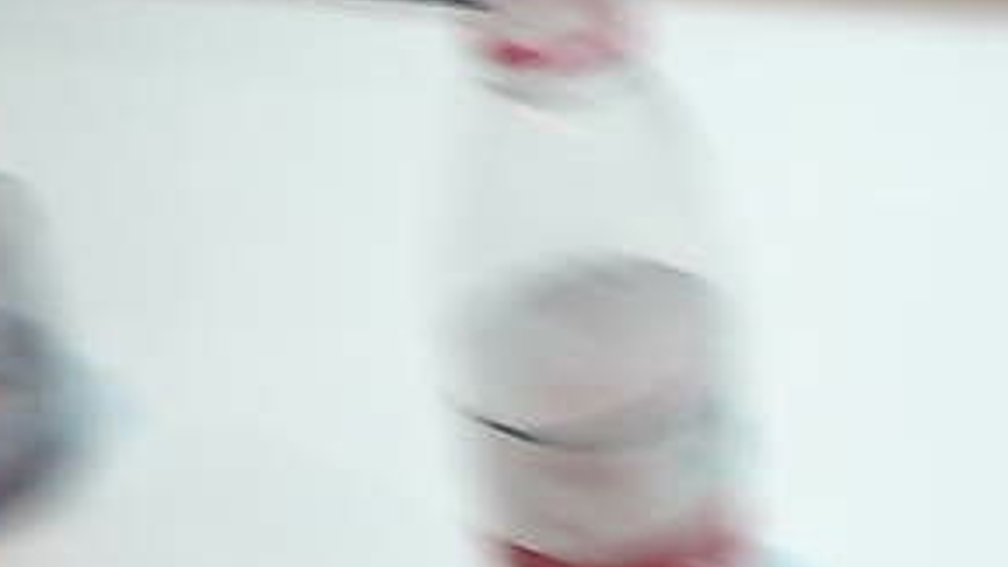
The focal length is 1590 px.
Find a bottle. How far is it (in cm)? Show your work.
Pixel: (589, 309)
Edge pixels: (454, 377), (722, 350)
Size in the image = sqrt((722 - 454)**2 + (377 - 350)**2) = 269 px
Actual size ~ 6.0 cm
Depth = focal length * actual size / size in the image = 1590 * 6.0 / 269 = 35.5 cm
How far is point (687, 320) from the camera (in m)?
0.337
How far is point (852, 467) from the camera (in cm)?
50.5
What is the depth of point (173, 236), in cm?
66.4
